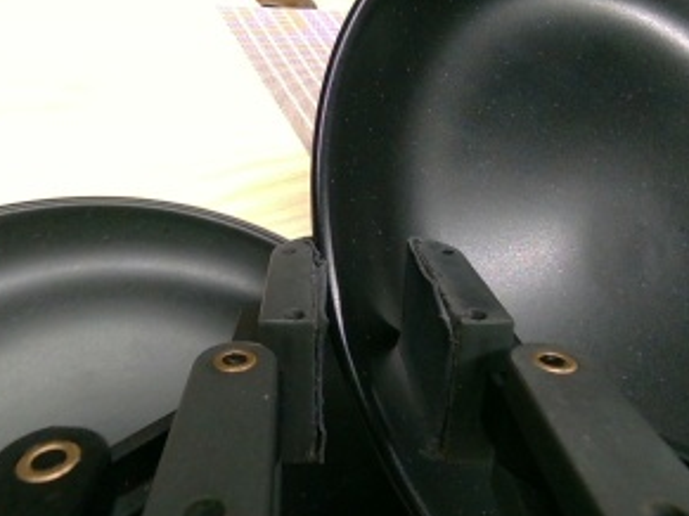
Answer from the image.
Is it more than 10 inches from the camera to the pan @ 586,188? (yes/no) no
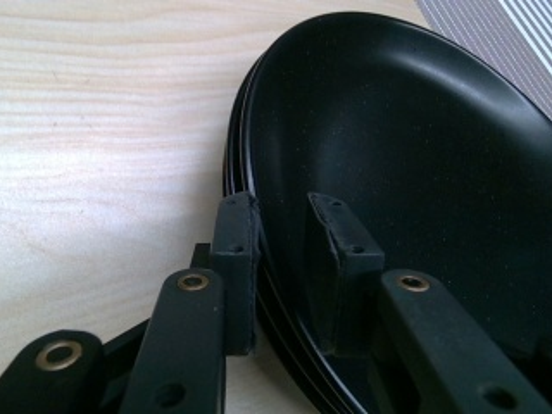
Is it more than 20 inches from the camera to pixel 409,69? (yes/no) no
